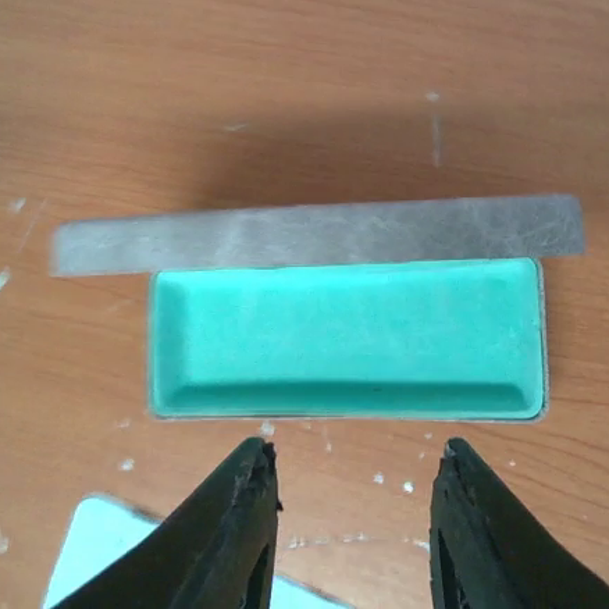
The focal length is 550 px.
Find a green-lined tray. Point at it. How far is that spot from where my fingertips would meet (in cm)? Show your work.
Where the fingertips would meet: pixel (357, 458), depth: about 9.6 cm
Green-lined tray: pixel (421, 338), depth: about 22.8 cm
Ahead = object depth - fingertip depth = 22.8 - 9.6 = 13.2 cm
Right of the fingertips: about 2.9 cm
Down from the fingertips: about -0.5 cm
Total distance = sqrt(ahead^2 + right^2 + down^2) = sqrt(13.2^2 + 2.9^2 + (-0.5)^2) = 13.5 cm
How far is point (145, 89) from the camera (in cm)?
25.8
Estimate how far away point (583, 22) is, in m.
0.230
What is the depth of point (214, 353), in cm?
24.1
